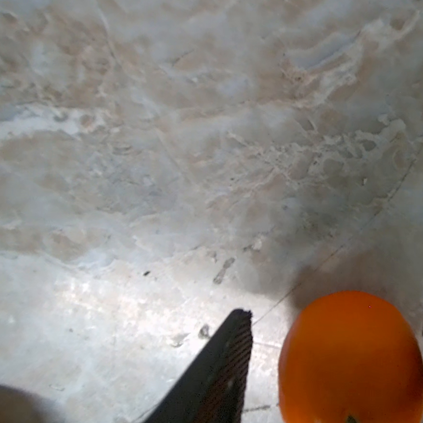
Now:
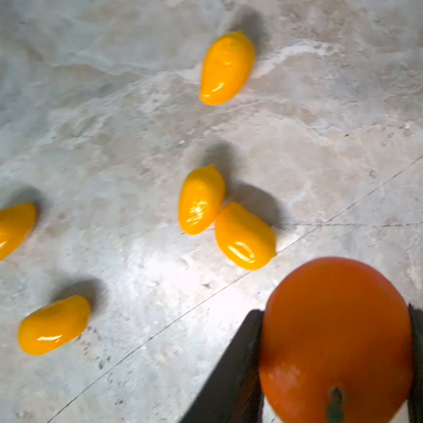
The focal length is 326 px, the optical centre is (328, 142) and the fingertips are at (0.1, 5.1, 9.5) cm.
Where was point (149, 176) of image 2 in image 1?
out of view
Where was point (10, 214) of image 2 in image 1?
out of view
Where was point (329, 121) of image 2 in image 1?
[110, 252]
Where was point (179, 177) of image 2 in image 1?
out of view
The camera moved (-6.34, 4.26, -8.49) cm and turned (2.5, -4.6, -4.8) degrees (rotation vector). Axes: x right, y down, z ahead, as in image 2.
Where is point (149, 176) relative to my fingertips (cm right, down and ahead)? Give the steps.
Same point in image 1: out of view, so can't triangulate
Estimated depth ≈ 19.6 cm
Right of the camera ≈ -10.9 cm
Down from the camera ≈ 1.9 cm
Offset = (right, down, depth) − fingertips = (-10.9, 1.9, 19.6) − (0.1, 5.1, 9.5) = (-11.0, -3.2, 10.1) cm
Is that point where the fingertips would close? no
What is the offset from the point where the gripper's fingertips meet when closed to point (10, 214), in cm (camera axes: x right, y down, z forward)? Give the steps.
Same point in image 1: out of view, so can't triangulate
Estimated depth ≈ 18.5 cm
Right of the camera ≈ -18.2 cm
Down from the camera ≈ 3.8 cm
Offset = (right, down, depth) − fingertips = (-18.2, 3.8, 18.5) − (0.1, 5.1, 9.5) = (-18.3, -1.3, 9.0) cm
Is that point where the fingertips would close? no
